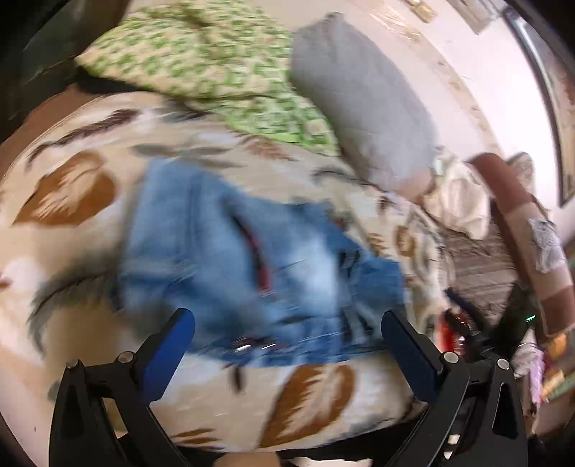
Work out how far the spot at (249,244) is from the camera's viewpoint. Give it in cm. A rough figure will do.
21 centimetres or so.
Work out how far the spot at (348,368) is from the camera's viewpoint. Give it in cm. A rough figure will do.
25 centimetres or so.
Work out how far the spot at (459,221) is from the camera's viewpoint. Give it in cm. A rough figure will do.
71 centimetres or so.
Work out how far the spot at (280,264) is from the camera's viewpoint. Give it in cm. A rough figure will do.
25 centimetres or so.
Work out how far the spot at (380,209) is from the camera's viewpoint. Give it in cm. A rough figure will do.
54 centimetres or so.
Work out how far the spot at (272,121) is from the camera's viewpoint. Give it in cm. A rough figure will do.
42 centimetres or so.
